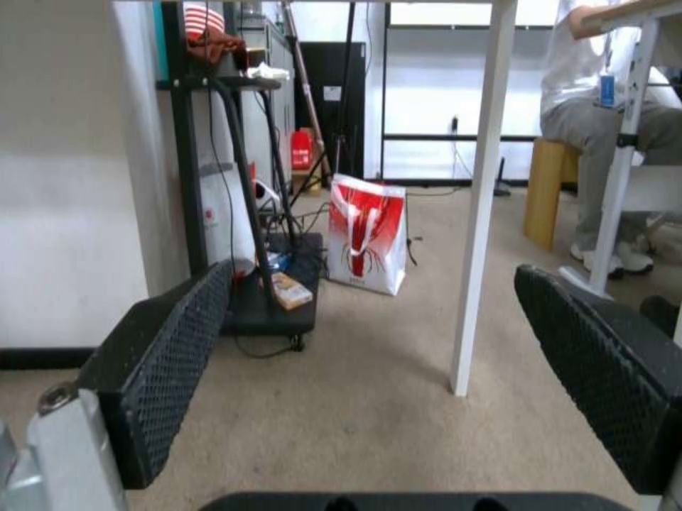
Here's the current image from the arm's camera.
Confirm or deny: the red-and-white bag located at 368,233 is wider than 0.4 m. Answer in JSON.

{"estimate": false}

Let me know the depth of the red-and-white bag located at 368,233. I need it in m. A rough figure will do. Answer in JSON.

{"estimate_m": 1.3}

